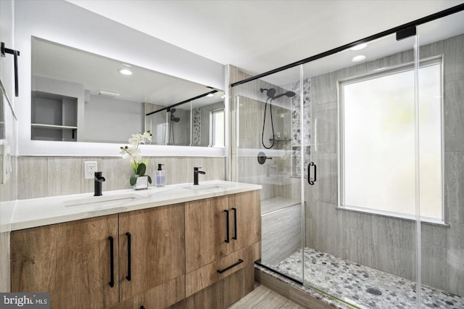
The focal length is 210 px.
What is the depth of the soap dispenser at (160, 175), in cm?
184.1
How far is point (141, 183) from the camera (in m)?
1.699
